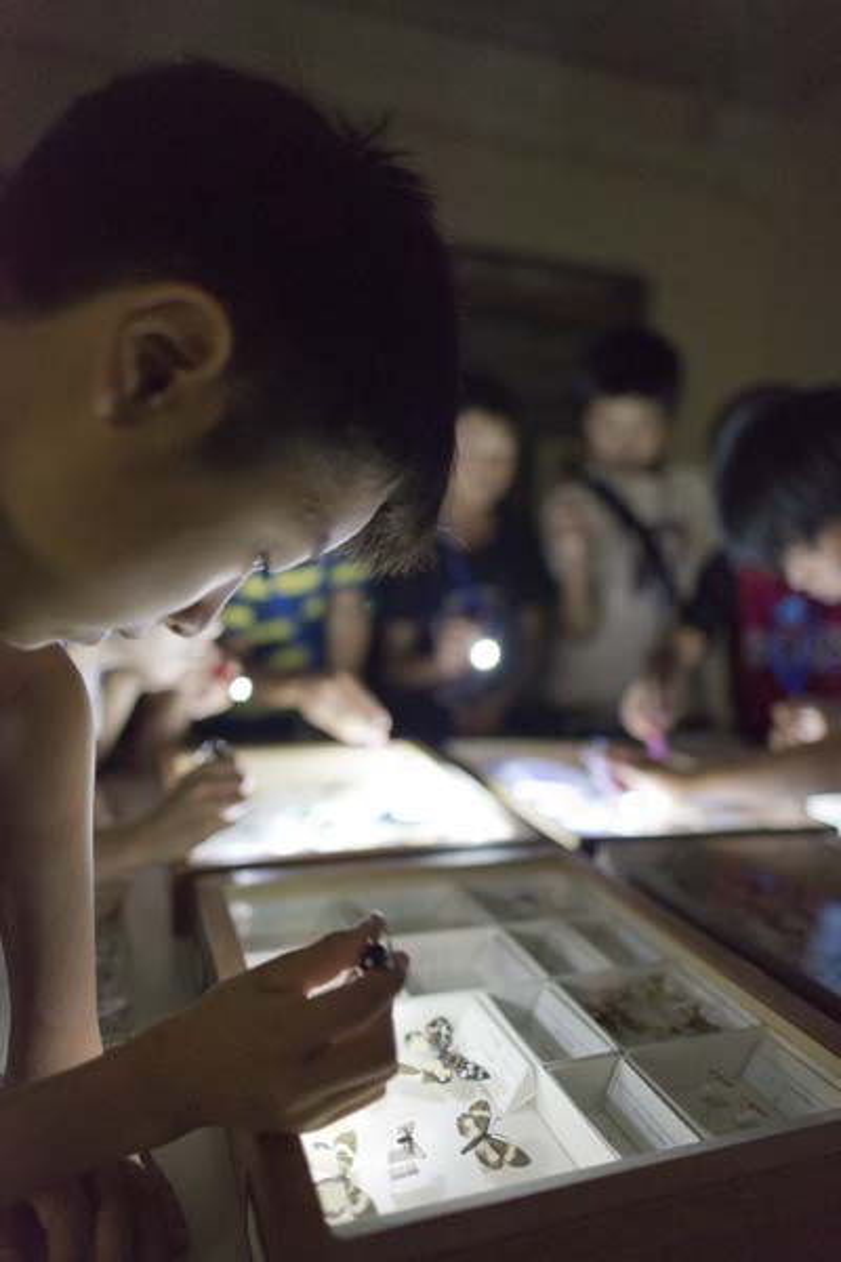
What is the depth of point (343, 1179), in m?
0.526
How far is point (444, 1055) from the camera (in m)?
0.684
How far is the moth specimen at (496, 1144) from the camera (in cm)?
59.6
